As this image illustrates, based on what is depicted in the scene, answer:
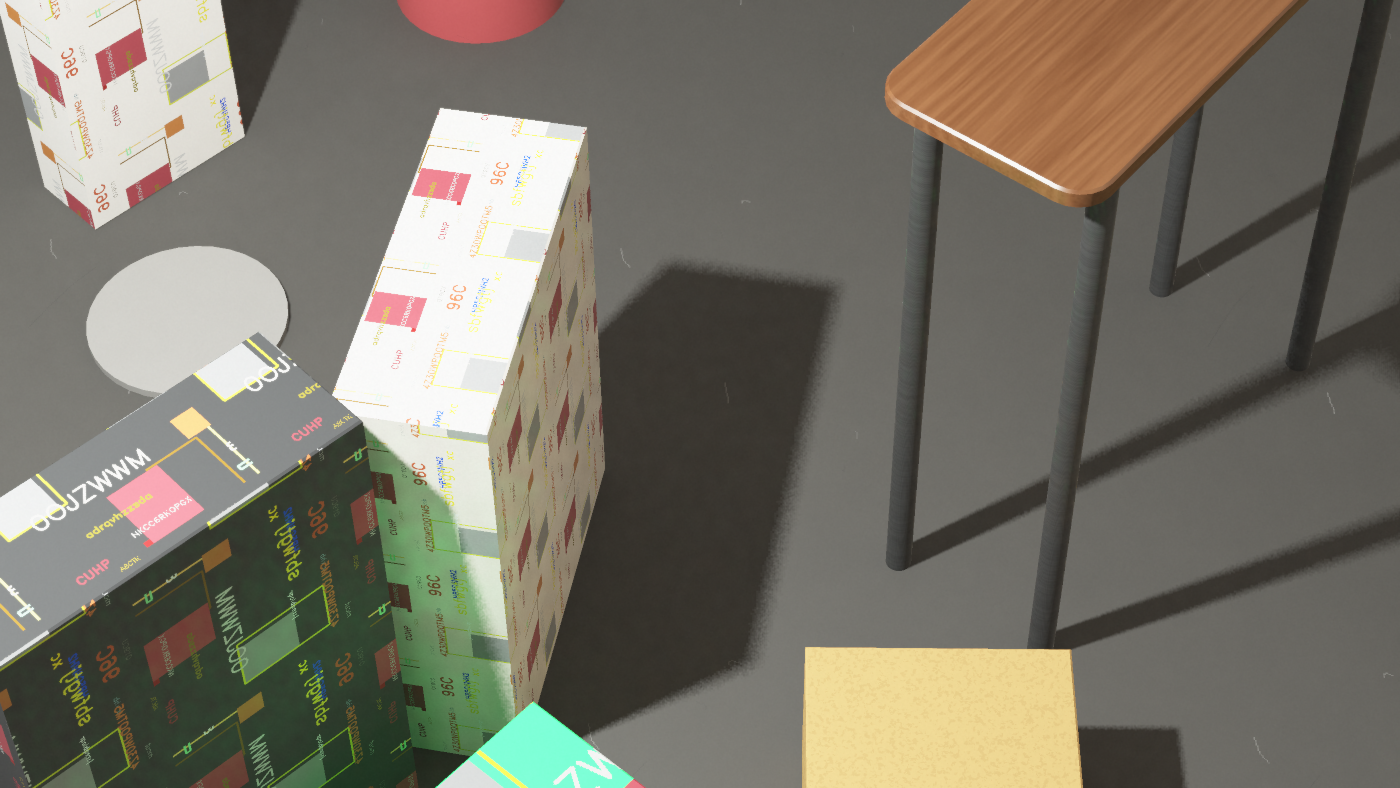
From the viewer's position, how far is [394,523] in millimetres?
1023

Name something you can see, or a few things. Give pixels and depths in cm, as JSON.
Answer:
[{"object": "coaster", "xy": [181, 315], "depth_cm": 128.6}]

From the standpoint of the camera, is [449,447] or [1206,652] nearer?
[449,447]

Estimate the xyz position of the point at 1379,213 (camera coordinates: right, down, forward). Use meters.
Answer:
(0.320, -0.085, 1.328)

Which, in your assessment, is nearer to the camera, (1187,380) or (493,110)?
(1187,380)

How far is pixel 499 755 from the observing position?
3.384 ft

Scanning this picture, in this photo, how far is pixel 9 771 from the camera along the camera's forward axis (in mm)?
944

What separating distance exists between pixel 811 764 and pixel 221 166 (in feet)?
1.59

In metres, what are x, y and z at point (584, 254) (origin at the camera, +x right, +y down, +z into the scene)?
(-0.045, -0.055, 1.108)

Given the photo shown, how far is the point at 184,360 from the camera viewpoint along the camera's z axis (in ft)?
4.16

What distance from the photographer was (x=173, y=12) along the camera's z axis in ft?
4.22

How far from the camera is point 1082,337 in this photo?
39.88 inches

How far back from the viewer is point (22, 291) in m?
1.30

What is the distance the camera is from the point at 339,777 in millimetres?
1073

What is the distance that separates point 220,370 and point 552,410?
0.531 feet

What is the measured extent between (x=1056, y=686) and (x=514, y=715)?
211 millimetres

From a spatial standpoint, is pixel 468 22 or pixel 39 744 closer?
pixel 39 744

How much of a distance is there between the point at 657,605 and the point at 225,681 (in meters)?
0.25
